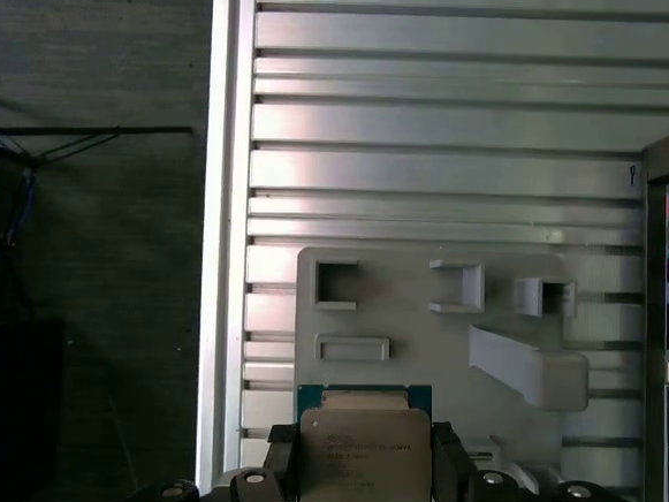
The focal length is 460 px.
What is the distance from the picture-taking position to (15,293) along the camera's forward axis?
1216mm

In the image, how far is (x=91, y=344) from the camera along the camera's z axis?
3.993 ft

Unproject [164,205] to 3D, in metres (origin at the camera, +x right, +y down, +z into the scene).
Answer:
(-0.465, -0.124, 1.250)

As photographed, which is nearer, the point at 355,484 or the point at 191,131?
the point at 355,484

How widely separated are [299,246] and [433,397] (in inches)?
6.47

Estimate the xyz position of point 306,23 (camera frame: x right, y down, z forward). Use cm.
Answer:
(-2.3, -19.4, 39.4)

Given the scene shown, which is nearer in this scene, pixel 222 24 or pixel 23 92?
pixel 222 24

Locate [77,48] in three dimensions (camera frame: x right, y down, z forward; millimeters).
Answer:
(-726, -572, 1298)

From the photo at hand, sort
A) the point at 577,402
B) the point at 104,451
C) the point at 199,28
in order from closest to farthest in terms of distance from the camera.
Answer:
the point at 577,402 < the point at 104,451 < the point at 199,28

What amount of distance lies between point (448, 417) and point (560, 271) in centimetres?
15.1

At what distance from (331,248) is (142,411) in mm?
1061

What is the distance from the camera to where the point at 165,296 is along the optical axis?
122.7 centimetres

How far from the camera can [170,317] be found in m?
1.221

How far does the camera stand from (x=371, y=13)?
1.293 feet

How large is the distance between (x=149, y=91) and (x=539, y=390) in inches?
52.14

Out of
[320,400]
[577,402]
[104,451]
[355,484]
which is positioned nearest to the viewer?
[355,484]

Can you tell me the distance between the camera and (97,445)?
119.5 centimetres

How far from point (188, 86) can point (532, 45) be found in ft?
3.578

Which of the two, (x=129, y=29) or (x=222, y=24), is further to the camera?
(x=129, y=29)

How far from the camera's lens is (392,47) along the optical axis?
391 millimetres

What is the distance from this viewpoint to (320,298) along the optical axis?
13.90 inches

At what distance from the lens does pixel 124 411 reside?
3.941ft

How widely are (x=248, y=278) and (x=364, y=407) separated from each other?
0.246 metres
